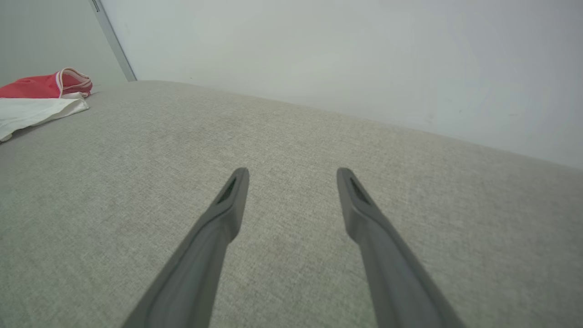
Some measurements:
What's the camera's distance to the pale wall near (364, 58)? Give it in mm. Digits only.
391

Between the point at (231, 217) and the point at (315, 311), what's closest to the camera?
point at (231, 217)

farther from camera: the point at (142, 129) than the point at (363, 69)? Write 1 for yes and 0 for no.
0

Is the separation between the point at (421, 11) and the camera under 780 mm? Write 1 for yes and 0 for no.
1

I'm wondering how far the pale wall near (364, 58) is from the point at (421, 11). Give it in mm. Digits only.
104

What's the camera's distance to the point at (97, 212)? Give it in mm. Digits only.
176

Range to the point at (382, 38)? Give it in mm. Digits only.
360

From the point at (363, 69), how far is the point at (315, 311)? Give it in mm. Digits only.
398

